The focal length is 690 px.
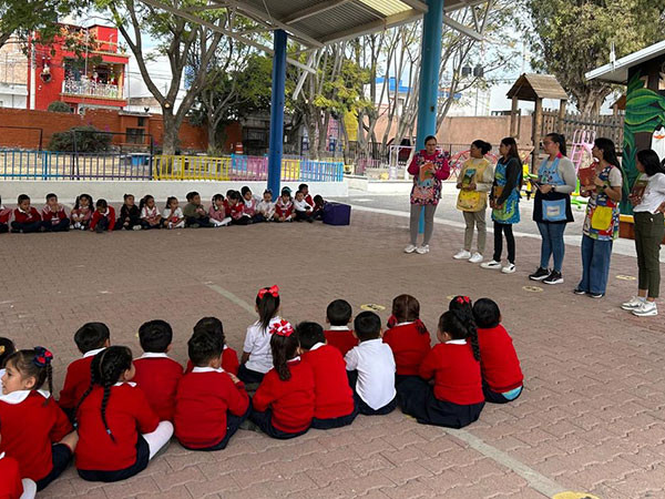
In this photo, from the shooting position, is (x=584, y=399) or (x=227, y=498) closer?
(x=227, y=498)

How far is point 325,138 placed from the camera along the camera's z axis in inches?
1178

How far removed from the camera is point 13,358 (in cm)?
330

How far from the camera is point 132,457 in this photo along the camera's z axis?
3.43 metres

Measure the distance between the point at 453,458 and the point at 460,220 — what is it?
1173 cm

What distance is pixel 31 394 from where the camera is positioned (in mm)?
3327

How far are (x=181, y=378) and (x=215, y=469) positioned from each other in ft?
1.81

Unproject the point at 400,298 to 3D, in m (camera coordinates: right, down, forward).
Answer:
(0.46, 0.33, 4.65)

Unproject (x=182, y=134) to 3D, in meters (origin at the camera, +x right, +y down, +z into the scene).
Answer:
(-7.70, -5.90, 35.71)

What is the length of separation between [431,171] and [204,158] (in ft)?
34.8

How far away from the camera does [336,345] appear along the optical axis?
4.60 m

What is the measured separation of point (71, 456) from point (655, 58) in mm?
11695

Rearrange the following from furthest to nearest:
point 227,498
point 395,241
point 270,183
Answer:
1. point 270,183
2. point 395,241
3. point 227,498

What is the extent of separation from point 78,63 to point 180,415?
2067 centimetres

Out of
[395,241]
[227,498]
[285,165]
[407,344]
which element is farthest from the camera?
[285,165]

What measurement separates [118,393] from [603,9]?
2824 centimetres

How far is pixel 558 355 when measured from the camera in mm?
5565

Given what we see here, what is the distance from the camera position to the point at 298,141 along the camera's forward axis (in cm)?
3702

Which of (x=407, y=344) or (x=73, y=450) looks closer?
(x=73, y=450)

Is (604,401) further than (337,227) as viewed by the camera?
No

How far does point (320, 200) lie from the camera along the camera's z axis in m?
14.1

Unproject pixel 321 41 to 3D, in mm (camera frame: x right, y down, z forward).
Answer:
(-227, -4568, 15141)

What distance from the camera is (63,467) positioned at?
3.47 meters
